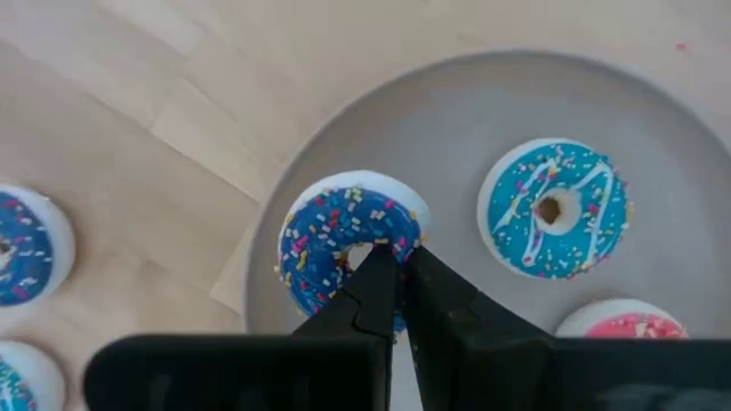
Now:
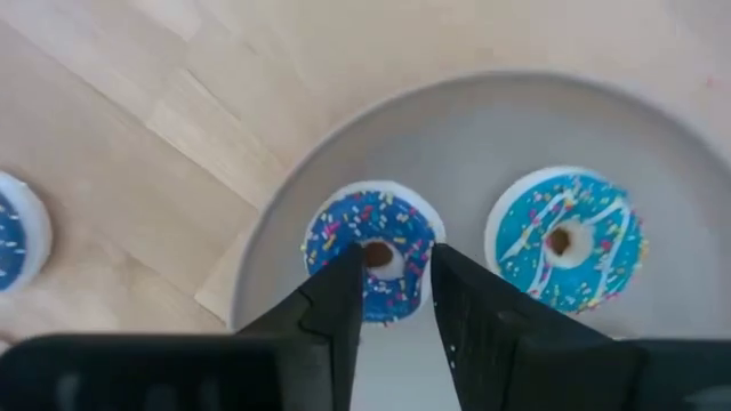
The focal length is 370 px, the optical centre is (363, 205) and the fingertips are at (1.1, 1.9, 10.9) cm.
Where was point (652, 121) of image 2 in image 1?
[629, 89]
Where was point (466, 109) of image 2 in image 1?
[450, 91]
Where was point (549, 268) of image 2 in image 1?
[541, 235]
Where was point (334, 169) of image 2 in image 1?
[328, 160]
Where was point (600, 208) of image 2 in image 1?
[583, 173]
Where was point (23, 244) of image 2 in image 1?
[50, 253]
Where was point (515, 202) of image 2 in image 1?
[503, 174]
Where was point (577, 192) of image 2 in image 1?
[559, 160]
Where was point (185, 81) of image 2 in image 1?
[185, 89]
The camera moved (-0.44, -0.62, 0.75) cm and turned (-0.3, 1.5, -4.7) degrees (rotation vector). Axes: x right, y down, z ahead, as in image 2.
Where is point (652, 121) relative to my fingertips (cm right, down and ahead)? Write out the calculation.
Same point in image 1: (629, 89)
Lens distortion: small
Corrected for the turn = (629, 89) rotated by (0.3, -1.5, 4.7) degrees = (623, 110)
Disparity in x = 623 − 652 = -29 px
Pixels from centre = 623 − 363 = 260 px
Depth = (focal length × move right − pixels from centre × move ahead) / disparity = (370 × (-0.44) − 260 × 0.75) / (-29) = (-162.8 − 195) / (-29) = -357.8 / (-29) = 12.3 cm
Right of the camera = (x − centre x) × depth / focal length = (652 − 363) × 12.3 / 370 = 9.6 cm
Down from the camera = (y − centre y) × depth / focal length = (121 − 205) × 12.3 / 370 = -2.8 cm
Offset = (right, down, depth) − fingertips = (9.6, -2.8, 12.3) − (1.1, 1.9, 10.9) = (8.5, -4.7, 1.4) cm
Is that point where the fingertips would close? no
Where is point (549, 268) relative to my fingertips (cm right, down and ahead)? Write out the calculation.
Same point in image 1: (541, 235)
Lens distortion: small
Corrected for the turn = (541, 235) rotated by (0.3, -1.5, 4.7) degrees = (526, 247)
Disparity in x = 526 − 549 = -23 px
Pixels from centre = 526 − 363 = 163 px
Depth = (focal length × move right − pixels from centre × move ahead) / disparity = (370 × (-0.44) − 163 × 0.75) / (-23) = (-162.8 − 122.25) / (-23) = -285.05 / (-23) = 12.4 cm
Right of the camera = (x − centre x) × depth / focal length = (549 − 363) × 12.4 / 370 = 6.2 cm
Down from the camera = (y − centre y) × depth / focal length = (268 − 205) × 12.4 / 370 = 2.1 cm
Offset = (right, down, depth) − fingertips = (6.2, 2.1, 12.4) − (1.1, 1.9, 10.9) = (5.1, 0.2, 1.5) cm
Is that point where the fingertips would close? no
